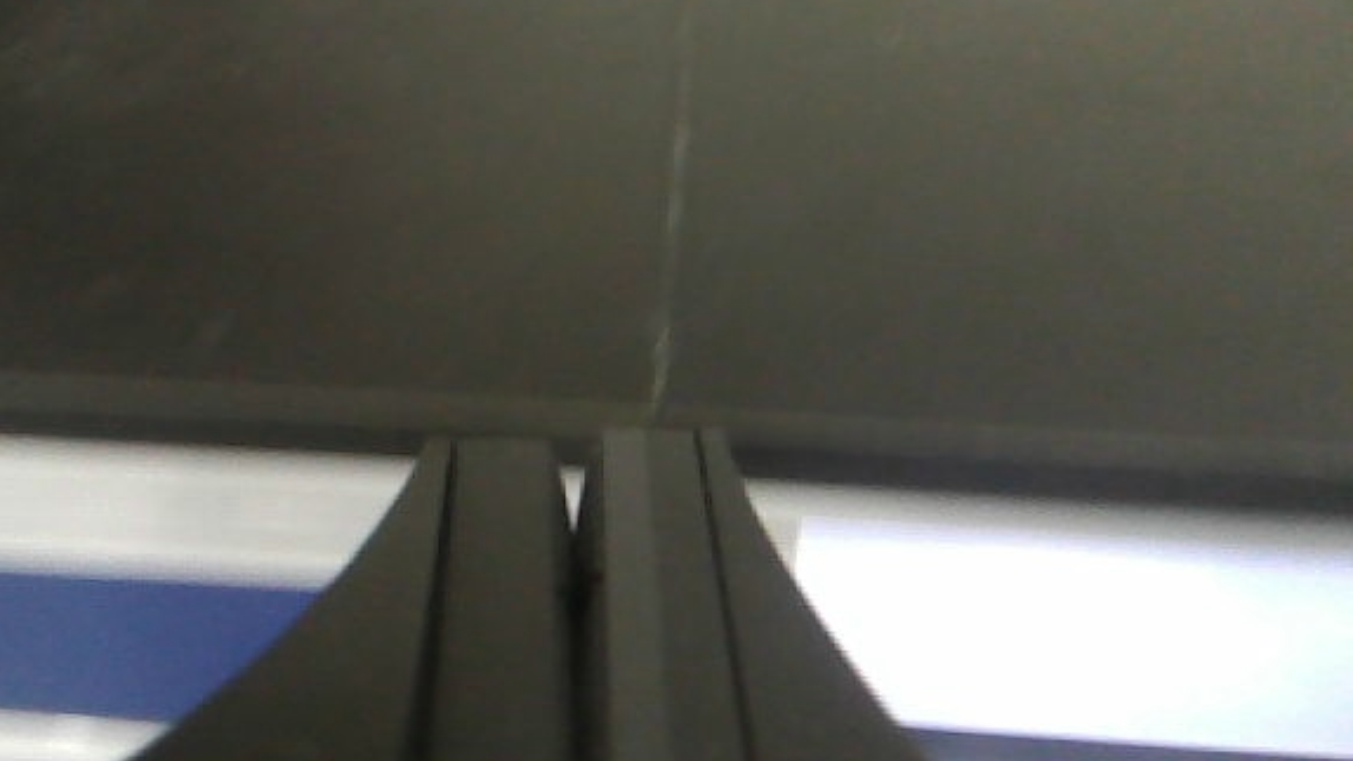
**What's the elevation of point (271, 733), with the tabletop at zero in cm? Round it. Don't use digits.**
Seventeen centimetres.

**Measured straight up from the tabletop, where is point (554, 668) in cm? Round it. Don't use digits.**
Sixteen centimetres.

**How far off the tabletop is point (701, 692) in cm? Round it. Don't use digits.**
Sixteen centimetres.

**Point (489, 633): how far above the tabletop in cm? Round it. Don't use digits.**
Sixteen centimetres.

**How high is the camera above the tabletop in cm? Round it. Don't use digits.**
Twenty-three centimetres.

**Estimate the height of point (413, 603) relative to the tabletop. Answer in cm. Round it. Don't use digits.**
Sixteen centimetres.

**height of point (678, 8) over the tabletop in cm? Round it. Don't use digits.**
Zero centimetres.

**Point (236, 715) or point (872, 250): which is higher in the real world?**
Point (236, 715).

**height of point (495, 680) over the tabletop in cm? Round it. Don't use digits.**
Sixteen centimetres.

